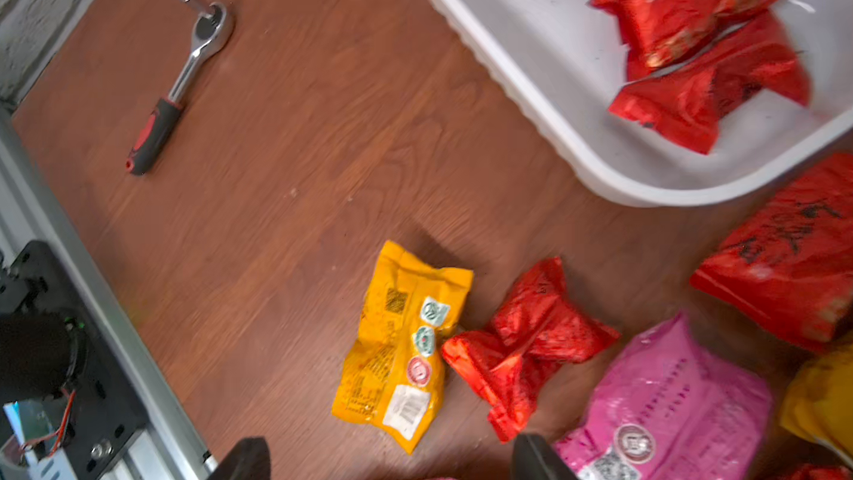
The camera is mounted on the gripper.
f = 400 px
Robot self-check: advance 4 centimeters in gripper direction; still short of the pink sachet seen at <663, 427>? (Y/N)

Y

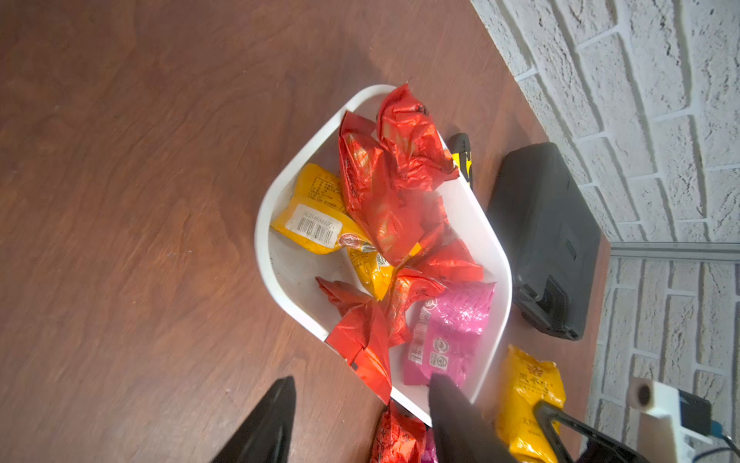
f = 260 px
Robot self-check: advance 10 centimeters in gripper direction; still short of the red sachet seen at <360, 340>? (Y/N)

N

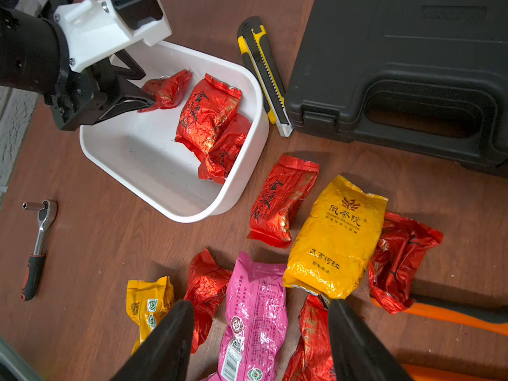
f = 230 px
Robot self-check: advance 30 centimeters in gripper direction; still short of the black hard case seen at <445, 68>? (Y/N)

N

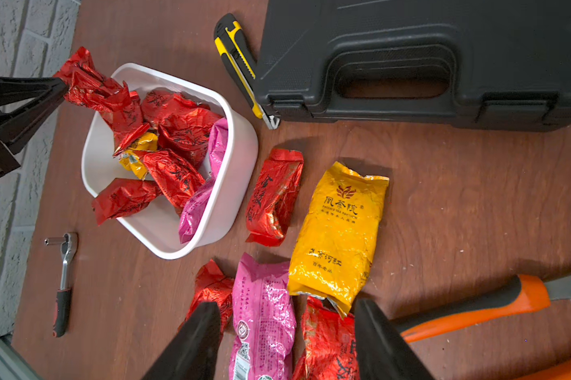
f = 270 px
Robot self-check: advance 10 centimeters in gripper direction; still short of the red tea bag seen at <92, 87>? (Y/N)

Y

